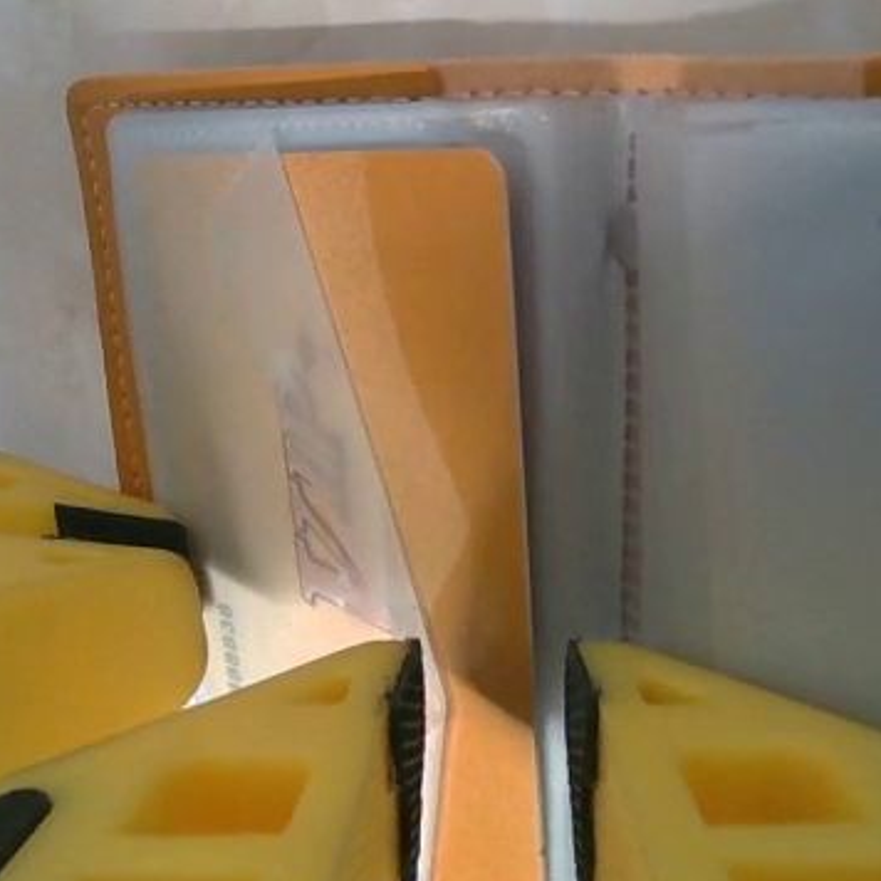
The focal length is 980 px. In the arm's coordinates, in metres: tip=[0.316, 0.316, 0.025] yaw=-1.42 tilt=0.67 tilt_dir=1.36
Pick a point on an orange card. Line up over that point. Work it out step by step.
Orange card: pixel (429, 360)
Where the gripper would land: (505, 681)
Gap right in the image ≈ -0.008 m
Gap up in the image ≈ 0.032 m
Image right, in the arm's axes = (cos(yaw), sin(yaw)) = (cos(-1.42), sin(-1.42)) = (0.150, -0.989)
Image up, in the arm's axes = (-sin(yaw), cos(yaw)) = (0.989, 0.150)
Move = gap right × image right + gap up × image up = -0.008 × (0.150, -0.989) + 0.032 × (0.989, 0.150) = (0.030, 0.013) m
Goal = tip + move = (0.316, 0.316) + (0.030, 0.013) = (0.346, 0.329) m
Length of the move = √(0.030² + 0.013²) = 0.033 m
Lined up already (within 0.02 m)? 0.033 ≥ 0.02, so no
